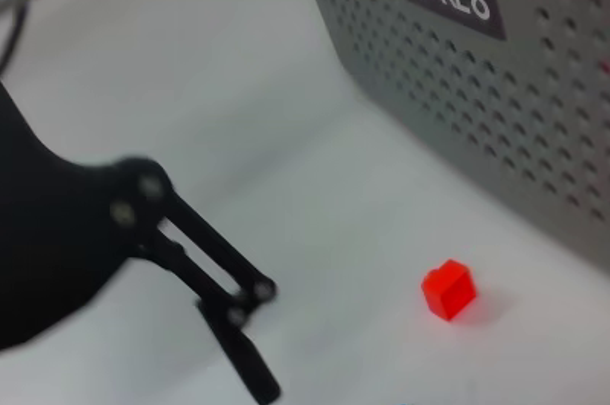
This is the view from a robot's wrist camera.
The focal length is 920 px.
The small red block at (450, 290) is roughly 0.7 in across.
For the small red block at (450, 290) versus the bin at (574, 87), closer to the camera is the bin.
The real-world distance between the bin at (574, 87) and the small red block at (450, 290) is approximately 3.6 in.
